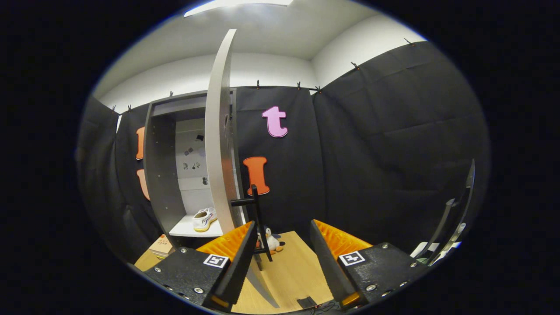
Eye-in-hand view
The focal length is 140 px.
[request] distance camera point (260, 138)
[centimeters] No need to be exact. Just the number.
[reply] 106
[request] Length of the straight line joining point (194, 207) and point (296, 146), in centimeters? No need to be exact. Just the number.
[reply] 86
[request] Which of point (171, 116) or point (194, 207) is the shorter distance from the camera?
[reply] point (171, 116)
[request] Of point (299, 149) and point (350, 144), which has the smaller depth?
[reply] point (350, 144)
